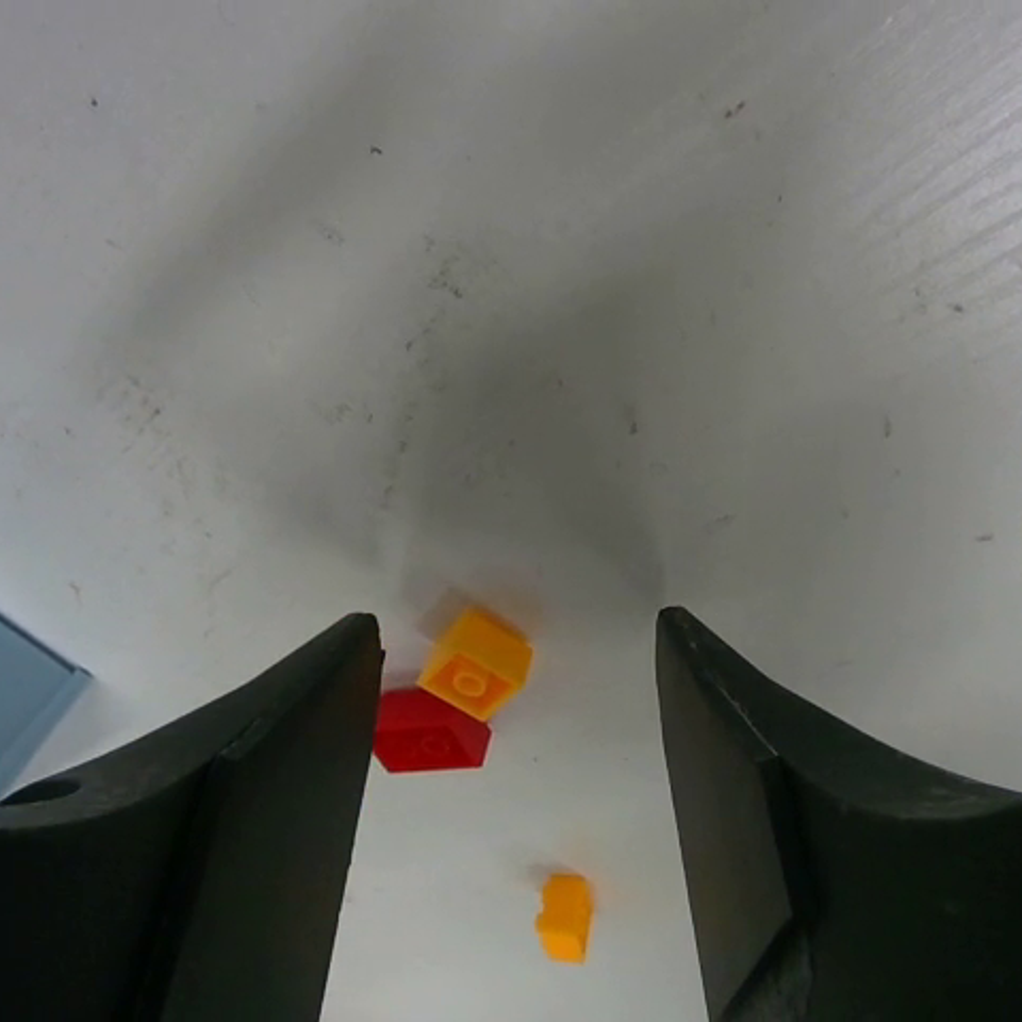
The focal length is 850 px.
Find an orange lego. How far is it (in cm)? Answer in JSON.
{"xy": [473, 671], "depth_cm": 16.1}
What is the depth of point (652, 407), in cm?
12.9
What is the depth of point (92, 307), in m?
0.137
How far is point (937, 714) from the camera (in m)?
0.160
